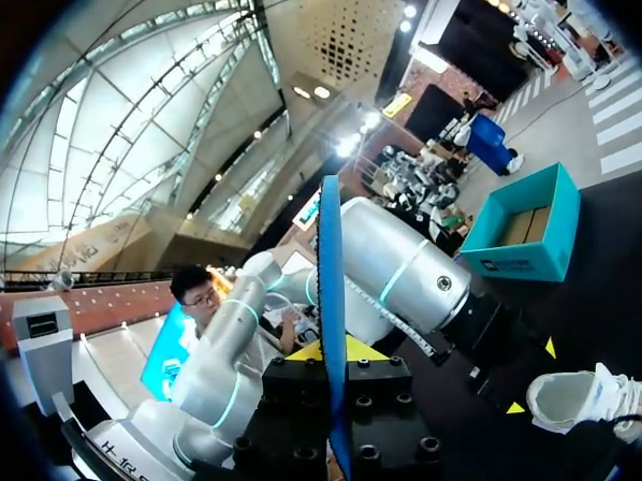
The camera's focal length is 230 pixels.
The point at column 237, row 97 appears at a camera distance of 4.52 m.
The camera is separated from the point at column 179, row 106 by 3.61 m.
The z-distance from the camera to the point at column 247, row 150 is 5.68 m.
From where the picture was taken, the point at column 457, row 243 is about 1.69 m away.
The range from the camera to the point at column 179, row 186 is 4.70 m.
